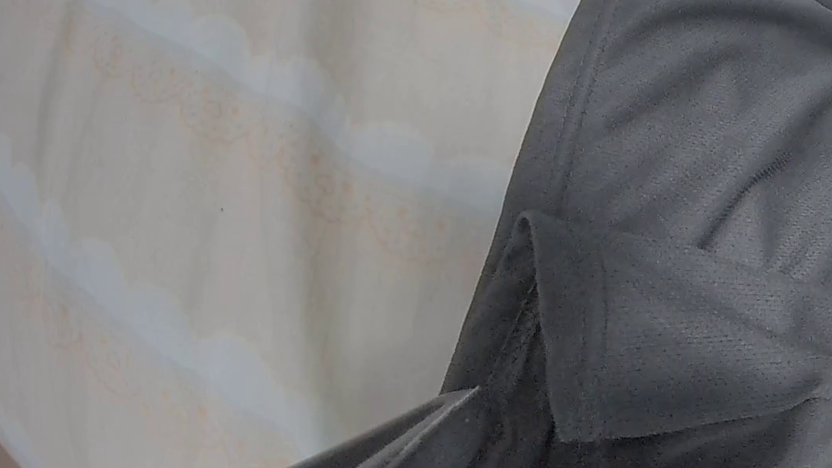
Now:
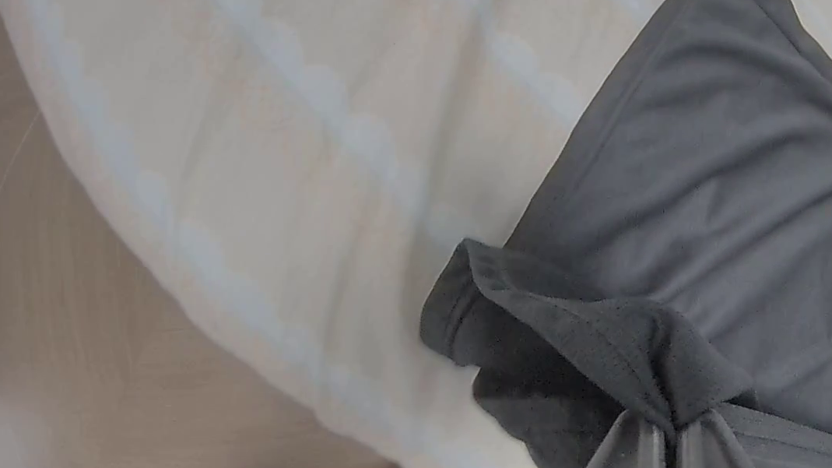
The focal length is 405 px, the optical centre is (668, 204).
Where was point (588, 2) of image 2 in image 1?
[484, 28]
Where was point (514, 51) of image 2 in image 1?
[390, 147]
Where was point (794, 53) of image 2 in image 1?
out of view
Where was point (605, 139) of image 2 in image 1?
[575, 228]
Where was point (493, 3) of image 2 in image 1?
[337, 88]
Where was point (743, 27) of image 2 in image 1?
out of view
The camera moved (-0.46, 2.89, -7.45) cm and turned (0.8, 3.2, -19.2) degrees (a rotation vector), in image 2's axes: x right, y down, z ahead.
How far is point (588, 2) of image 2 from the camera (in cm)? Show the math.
Same point in image 1: (484, 28)
Lens distortion: too large to triangulate
Depth ~ 19.5 cm
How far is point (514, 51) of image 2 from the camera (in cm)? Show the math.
Same point in image 1: (390, 147)
Lens distortion: too large to triangulate
Depth ~ 17.1 cm
